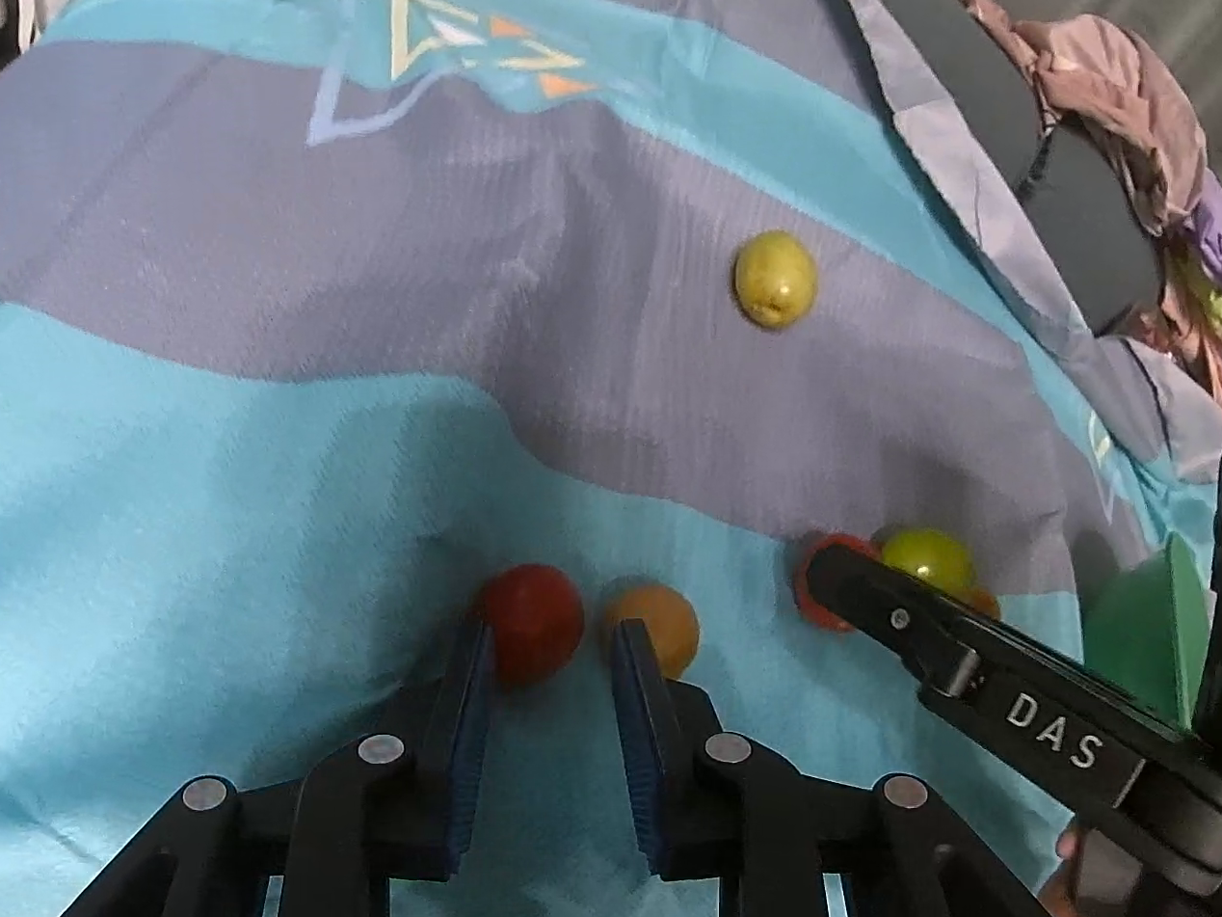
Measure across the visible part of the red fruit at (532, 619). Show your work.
Physical span: about 2.6 cm
Opposite edges: (515, 566), (550, 674)
Span in the image = sqrt((550 - 515)^2 + (674 - 566)^2) = 114 px
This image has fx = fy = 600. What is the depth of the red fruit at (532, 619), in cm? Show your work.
Depth = focal length * physical span / span in the image = 600 * 2.6 / 114 = 13.7 cm
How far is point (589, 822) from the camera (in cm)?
12.7
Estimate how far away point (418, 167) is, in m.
0.197
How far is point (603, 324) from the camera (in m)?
0.196
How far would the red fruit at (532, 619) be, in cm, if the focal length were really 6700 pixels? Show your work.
Depth = focal length * physical span / span in the image = 6700 * 2.6 / 114 = 152.8 cm
